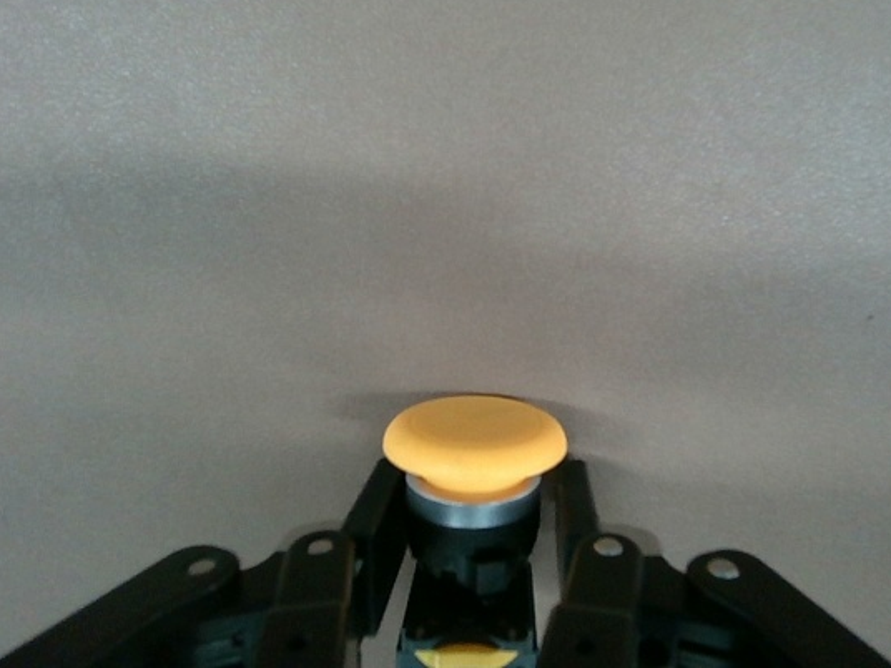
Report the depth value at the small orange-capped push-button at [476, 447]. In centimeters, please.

12.8

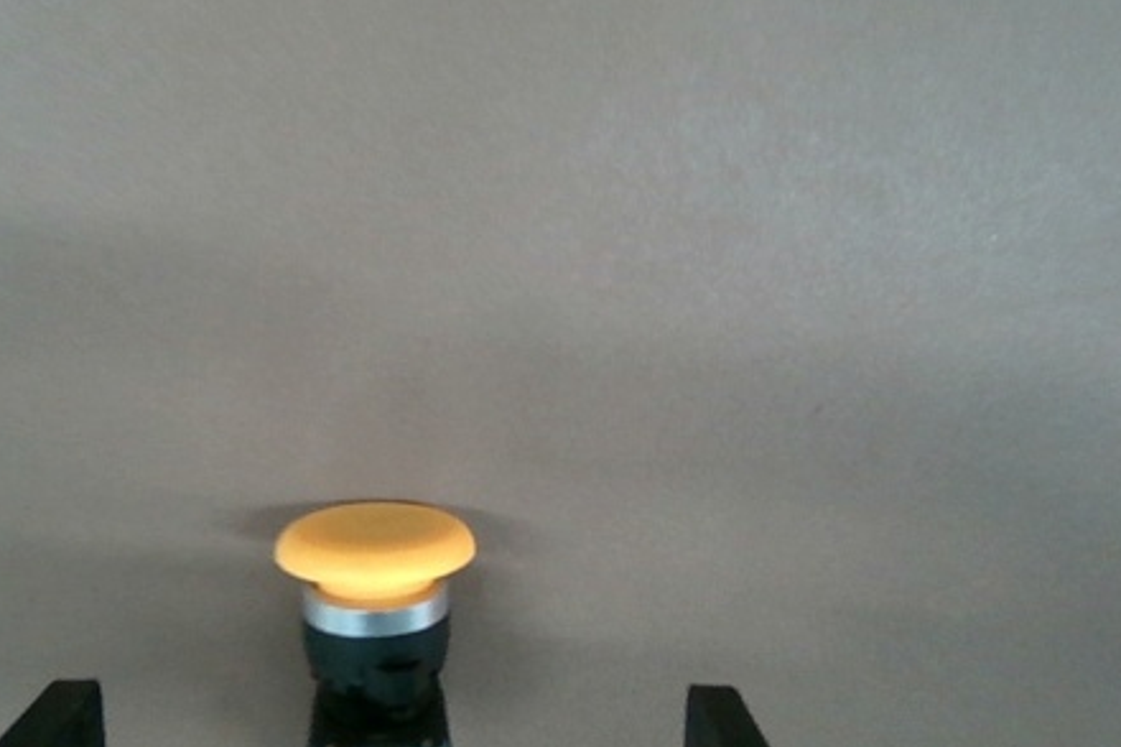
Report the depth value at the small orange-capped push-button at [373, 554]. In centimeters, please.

18.2

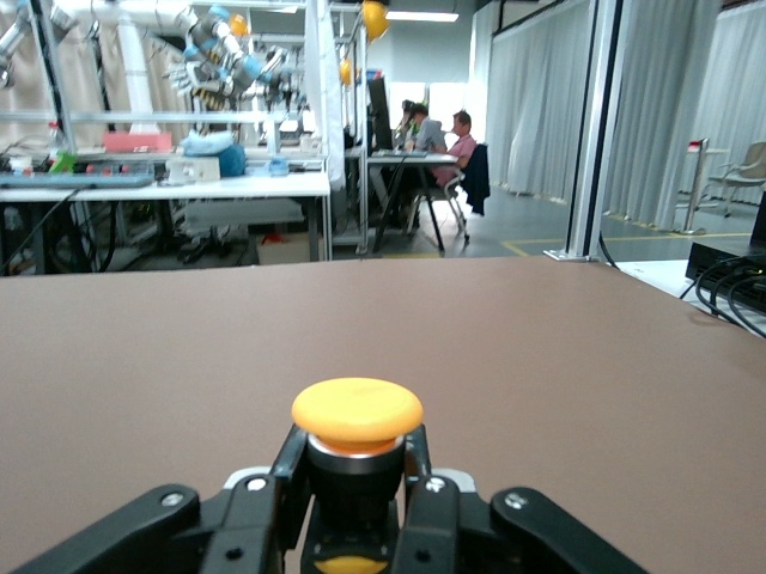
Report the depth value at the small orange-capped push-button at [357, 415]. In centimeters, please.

12.3

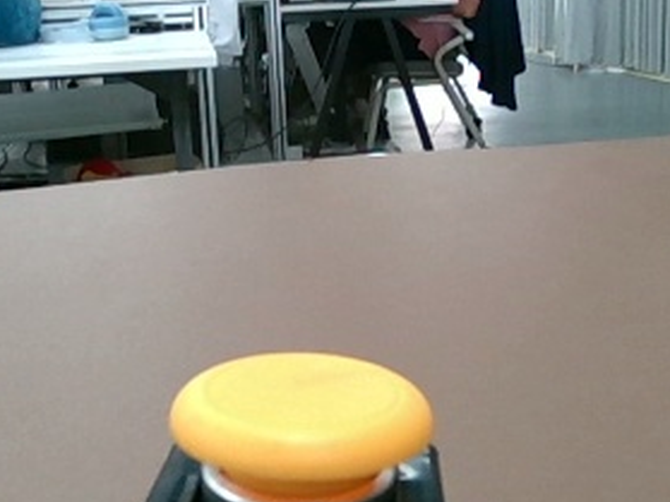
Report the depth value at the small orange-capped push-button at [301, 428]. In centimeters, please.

11.9

